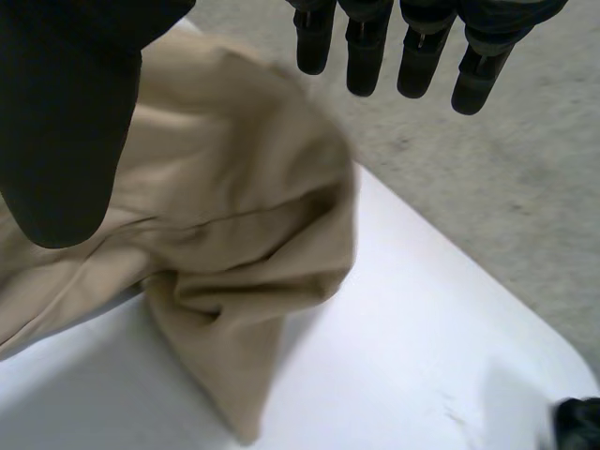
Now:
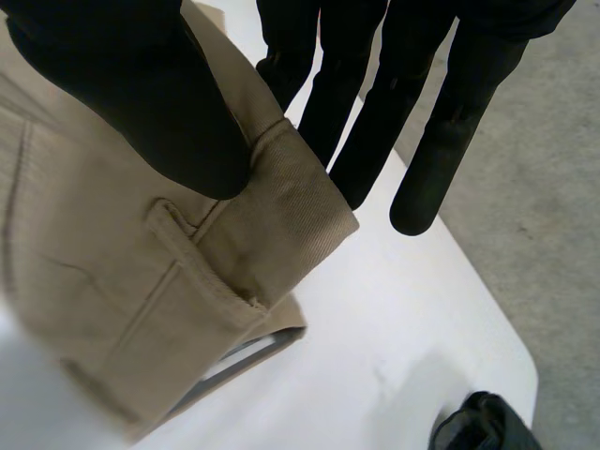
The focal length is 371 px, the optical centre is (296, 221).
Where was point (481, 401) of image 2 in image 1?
[578, 414]
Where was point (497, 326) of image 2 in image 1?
[527, 320]
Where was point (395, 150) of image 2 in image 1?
[358, 162]
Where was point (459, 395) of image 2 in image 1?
[541, 412]
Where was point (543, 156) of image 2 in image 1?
[514, 126]
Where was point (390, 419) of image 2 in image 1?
out of view
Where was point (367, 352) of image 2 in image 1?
[429, 390]
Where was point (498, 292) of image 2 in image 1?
[511, 282]
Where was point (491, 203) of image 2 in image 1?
[476, 190]
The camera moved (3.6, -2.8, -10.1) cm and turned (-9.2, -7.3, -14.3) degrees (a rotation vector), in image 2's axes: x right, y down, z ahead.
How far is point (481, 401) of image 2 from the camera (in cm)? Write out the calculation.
Match in image 1: (578, 414)
Lens distortion: small
Corrected for the turn = (578, 414) rotated by (9.2, 7.3, 14.3) degrees = (578, 427)
Shift in x = 578 - 481 = 97 px
Pixels from centre = 578 - 296 = 282 px
Depth = (focal length · move right - pixels from centre · move ahead) / shift = (371 · 3.6 - 282 · (-10.1)) / 97 = (1335.6 - (-2848.2)) / 97 = 4183.8 / 97 = 43.1 cm
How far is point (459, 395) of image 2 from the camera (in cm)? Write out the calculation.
Match in image 1: (541, 412)
Lens distortion: small
Corrected for the turn = (541, 412) rotated by (9.2, 7.3, 14.3) degrees = (541, 414)
Shift in x = 541 - 459 = 82 px
Pixels from centre = 541 - 296 = 245 px
Depth = (focal length · move right - pixels from centre · move ahead) / shift = (371 · 3.6 - 245 · (-10.1)) / 82 = (1335.6 - (-2474.5)) / 82 = 3810.1 / 82 = 46.5 cm
